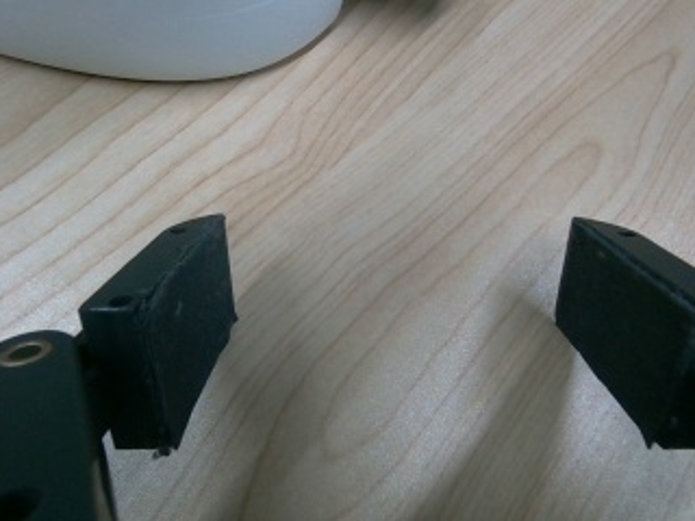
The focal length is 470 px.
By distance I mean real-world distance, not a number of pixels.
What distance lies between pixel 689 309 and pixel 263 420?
2.96 inches

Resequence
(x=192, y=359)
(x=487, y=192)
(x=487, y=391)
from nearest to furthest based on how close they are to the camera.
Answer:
(x=192, y=359) → (x=487, y=391) → (x=487, y=192)

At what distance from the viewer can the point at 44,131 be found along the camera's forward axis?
0.126 metres

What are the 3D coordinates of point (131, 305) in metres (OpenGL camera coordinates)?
(-0.028, -0.006, -0.063)

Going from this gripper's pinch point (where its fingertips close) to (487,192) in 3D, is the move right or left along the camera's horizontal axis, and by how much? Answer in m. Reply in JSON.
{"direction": "right", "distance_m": 0.027}

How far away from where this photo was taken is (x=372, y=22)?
144 mm

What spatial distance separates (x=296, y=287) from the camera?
0.107 m

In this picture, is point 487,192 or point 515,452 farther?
point 487,192

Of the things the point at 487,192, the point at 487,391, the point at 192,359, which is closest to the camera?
the point at 192,359

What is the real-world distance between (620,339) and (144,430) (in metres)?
0.073

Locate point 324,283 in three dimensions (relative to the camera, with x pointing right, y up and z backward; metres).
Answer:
(-0.005, -0.005, -0.107)

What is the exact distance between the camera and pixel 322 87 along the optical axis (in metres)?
0.133

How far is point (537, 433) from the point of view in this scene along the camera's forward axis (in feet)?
0.305

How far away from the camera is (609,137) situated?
0.413 feet

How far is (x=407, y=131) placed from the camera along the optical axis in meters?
0.126

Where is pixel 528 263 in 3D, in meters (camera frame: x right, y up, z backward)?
(0.043, -0.001, -0.109)

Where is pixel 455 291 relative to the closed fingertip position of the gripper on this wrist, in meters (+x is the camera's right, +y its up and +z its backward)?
(0.016, -0.012, 0.001)

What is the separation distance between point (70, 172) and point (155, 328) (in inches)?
3.04

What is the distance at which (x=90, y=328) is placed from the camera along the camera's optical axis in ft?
0.207

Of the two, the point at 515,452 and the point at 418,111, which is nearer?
the point at 515,452

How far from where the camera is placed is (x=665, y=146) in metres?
0.124

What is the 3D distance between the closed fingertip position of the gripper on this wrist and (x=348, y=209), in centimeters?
1.4

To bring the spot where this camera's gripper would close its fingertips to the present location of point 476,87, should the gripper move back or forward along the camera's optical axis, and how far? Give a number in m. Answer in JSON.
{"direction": "forward", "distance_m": 0.026}

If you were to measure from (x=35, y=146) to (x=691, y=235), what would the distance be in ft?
0.550

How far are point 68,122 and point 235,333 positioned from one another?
77 millimetres

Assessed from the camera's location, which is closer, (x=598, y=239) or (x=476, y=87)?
(x=598, y=239)

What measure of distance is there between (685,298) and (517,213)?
57mm
